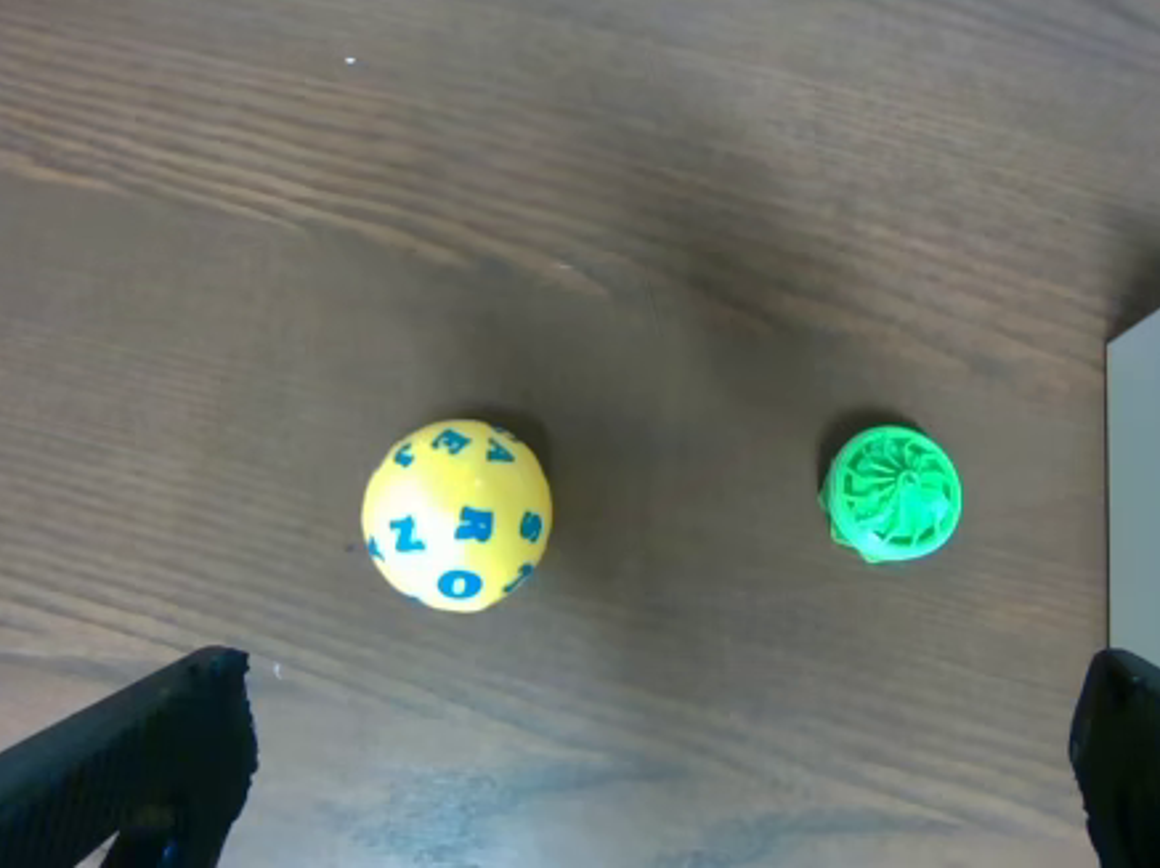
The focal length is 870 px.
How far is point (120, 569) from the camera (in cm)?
32.3
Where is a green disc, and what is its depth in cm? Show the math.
Pixel: (890, 487)
Opposite edges: (871, 428), (910, 558)
Size in the image = √((910 - 871)² + (558 - 428)²) = 136 px
Real size ≈ 5.1 cm
Depth = focal length · real size / size in the image = 870 · 5.1 / 136 = 32.6 cm
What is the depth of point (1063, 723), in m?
0.332
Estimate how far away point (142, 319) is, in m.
0.356
